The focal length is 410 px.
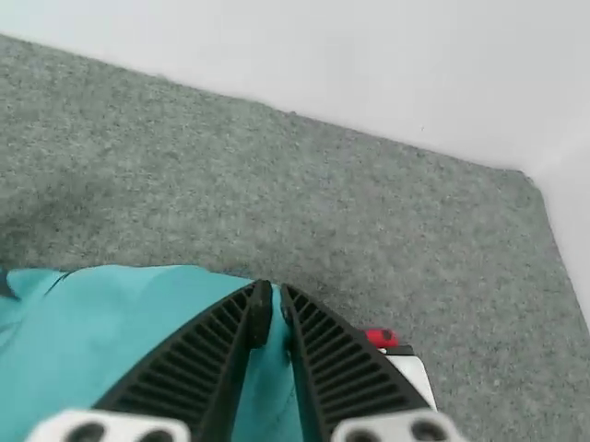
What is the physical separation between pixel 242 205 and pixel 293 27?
176 mm

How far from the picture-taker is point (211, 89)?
44.8 cm

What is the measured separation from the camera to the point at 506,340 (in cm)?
41.9

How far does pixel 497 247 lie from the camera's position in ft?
1.58

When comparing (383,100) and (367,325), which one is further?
(383,100)

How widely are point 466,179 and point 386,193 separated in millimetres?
129

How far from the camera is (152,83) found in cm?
42.4

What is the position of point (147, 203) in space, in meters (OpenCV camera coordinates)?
(-0.133, -0.015, 0.355)

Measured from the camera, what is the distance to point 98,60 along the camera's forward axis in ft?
1.36

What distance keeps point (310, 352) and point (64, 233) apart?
11.23 inches

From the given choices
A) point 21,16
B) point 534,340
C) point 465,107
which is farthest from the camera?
point 465,107

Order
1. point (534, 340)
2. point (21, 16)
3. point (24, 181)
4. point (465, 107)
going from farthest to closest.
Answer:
point (465, 107) → point (534, 340) → point (21, 16) → point (24, 181)

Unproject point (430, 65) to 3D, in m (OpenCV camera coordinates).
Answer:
(0.133, -0.163, 0.436)

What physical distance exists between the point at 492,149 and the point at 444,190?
106 mm

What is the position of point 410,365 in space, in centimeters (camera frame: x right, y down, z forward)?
(8.1, 11.0, 31.8)

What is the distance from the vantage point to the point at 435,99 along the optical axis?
1.553 feet

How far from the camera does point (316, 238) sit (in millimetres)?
398

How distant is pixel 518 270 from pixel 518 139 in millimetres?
171

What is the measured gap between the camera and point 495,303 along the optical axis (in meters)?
0.44

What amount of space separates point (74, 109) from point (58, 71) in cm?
4.8

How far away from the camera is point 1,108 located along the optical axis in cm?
35.2

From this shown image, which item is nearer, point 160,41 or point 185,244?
point 185,244

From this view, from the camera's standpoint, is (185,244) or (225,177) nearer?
(185,244)
